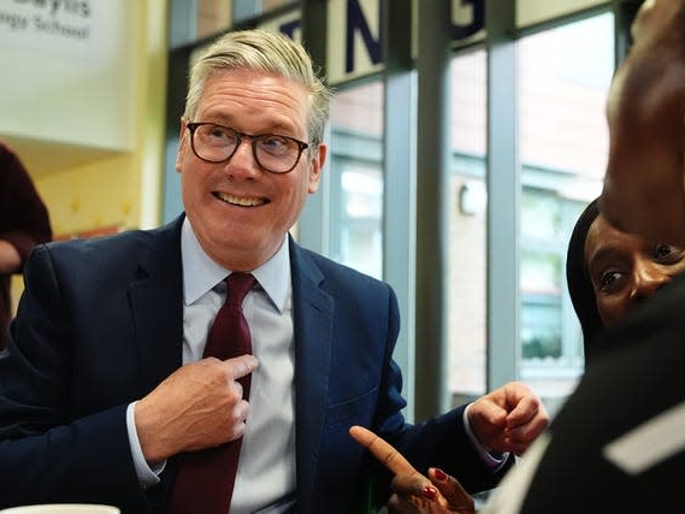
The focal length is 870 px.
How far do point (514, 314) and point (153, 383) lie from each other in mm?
2883

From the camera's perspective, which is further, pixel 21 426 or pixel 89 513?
pixel 21 426

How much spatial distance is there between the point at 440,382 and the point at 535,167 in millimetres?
4638

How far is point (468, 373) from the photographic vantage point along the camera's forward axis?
7.45 metres

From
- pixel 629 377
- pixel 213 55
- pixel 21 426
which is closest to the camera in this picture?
pixel 629 377

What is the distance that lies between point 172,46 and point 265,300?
5.01 meters

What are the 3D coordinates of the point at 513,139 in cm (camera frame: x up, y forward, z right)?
(56, 415, 81)

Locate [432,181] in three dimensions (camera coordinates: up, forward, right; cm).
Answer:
(36, 420, 43)

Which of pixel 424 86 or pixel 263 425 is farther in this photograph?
pixel 424 86

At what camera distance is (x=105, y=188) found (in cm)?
636

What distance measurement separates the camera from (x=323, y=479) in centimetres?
154

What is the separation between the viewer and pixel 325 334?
65.0 inches

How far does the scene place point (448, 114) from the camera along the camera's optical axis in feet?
14.0

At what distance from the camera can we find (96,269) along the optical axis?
1.55m

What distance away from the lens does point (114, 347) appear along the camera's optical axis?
4.88 feet

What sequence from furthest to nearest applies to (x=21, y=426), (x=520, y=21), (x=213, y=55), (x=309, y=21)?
(x=309, y=21)
(x=520, y=21)
(x=213, y=55)
(x=21, y=426)

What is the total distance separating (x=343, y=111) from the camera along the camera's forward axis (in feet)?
19.1

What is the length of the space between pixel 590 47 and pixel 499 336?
3716 mm

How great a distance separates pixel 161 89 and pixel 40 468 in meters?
5.28

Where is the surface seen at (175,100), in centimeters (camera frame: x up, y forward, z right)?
(111, 618, -119)

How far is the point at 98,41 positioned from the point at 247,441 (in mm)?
5069

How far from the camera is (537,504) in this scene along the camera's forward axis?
0.43m

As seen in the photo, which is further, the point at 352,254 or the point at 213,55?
the point at 352,254
